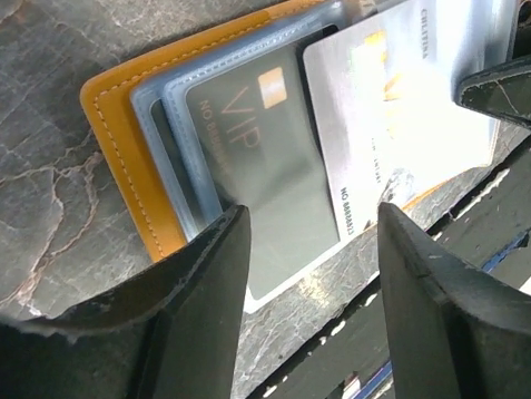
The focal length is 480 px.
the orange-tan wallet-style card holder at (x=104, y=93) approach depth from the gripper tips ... 0.8 cm
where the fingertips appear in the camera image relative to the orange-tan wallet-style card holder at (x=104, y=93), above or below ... below
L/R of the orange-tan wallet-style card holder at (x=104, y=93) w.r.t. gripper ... left
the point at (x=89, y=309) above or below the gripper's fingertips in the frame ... below
